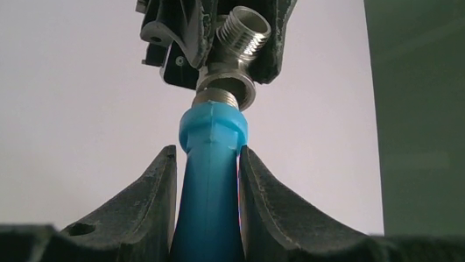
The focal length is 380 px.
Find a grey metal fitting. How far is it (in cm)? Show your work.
Pixel: (242, 33)
Opposite edges: (225, 89), (258, 13)
Span in pixels = √((258 - 225)² + (89 - 13)²) = 83 px
Actual span ≈ 3.7 cm
Depth = focal length · actual span / span in pixels = 380 · 3.7 / 83 = 16.9 cm
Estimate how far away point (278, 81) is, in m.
0.872
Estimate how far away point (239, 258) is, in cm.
10.6
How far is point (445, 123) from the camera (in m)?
1.296
